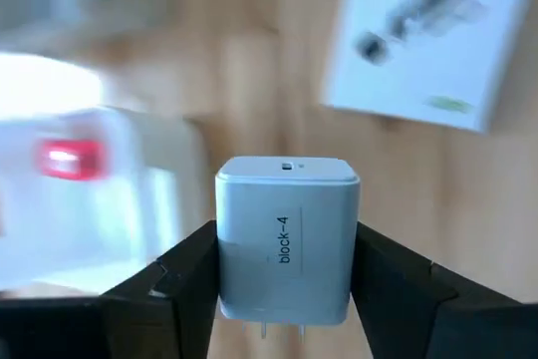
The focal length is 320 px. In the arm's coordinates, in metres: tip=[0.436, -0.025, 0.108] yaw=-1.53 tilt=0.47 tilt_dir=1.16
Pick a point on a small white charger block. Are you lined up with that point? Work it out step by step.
Small white charger block: pixel (286, 239)
Spot straight below the gripper: (290, 238)
Gap right in the image ~ 0.007 m
Gap up in the image ~ 0.008 m
Image right, in the arm's axes = (cos(yaw), sin(yaw)) = (cos(-1.53), sin(-1.53)) = (0.041, -0.999)
Image up, in the arm's axes = (-sin(yaw), cos(yaw)) = (0.999, 0.041)
Move = gap right * image right + gap up * image up = 0.007 * (0.041, -0.999) + 0.008 * (0.999, 0.041) = (0.008, -0.007) m
Goal = tip + move = (0.436, -0.025) + (0.008, -0.007) = (0.444, -0.032) m
Distance to move = sqrt(0.008**2 + (-0.007)**2) = 0.011 m
Lined up (within 0.02 m)? 0.011 < 0.02, so yes
